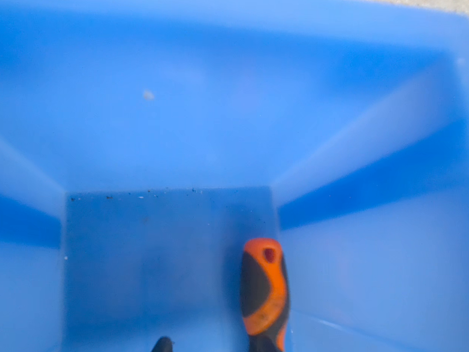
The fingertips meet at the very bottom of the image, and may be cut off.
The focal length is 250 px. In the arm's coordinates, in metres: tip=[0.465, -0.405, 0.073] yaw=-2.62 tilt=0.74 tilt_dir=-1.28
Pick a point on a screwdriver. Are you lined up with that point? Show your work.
Screwdriver: pixel (264, 286)
Spot straight below the gripper: (194, 324)
Offset right in the picture ≈ 0.031 m
Offset up in the picture ≈ 0.019 m
Picture right, in the arm's axes = (cos(yaw), sin(yaw)) = (cos(-2.62), sin(-2.62)) = (-0.867, -0.498)
Picture up, in the arm's axes = (-sin(yaw), cos(yaw)) = (0.498, -0.867)
Move = offset right × picture right + offset up × picture up = 0.031 × (-0.867, -0.498) + 0.019 × (0.498, -0.867) = (-0.017, -0.032) m
Target = tip + move = (0.465, -0.405) + (-0.017, -0.032) = (0.448, -0.437) m
Length of the move = √((-0.017)² + (-0.032)²) = 0.036 m
Lined up (within 0.02 m)? 0.036 ≥ 0.02, so no
